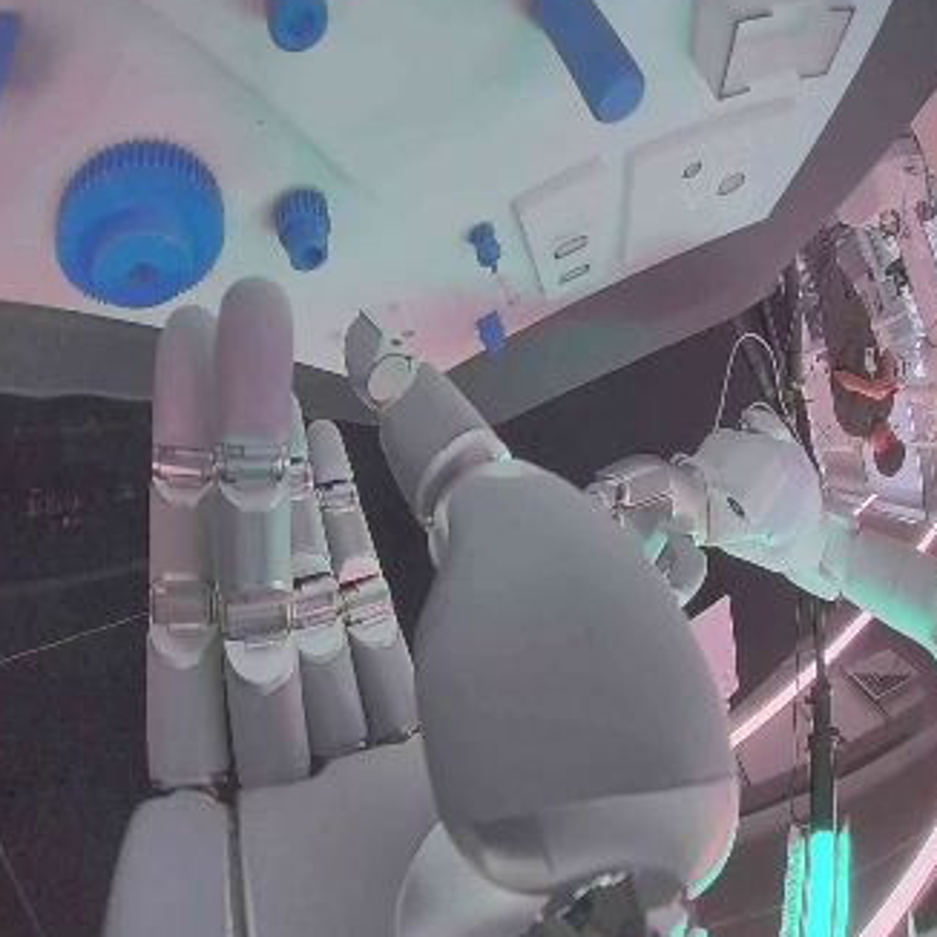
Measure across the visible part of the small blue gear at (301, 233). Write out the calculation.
True size ~ 2.8 cm
Opposite edges: (301, 188), (301, 271)
Apparent size = 271 - 188 = 83 px
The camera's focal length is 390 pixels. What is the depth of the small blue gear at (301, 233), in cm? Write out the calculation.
Depth = focal length * true size / apparent size = 390 * 2.8 / 83 = 13.2 cm
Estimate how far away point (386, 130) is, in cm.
11.4
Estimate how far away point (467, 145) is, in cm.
13.4
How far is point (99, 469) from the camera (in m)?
0.492
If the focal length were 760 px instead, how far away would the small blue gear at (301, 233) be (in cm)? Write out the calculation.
Depth = focal length * true size / apparent size = 760 * 2.8 / 83 = 25.6 cm
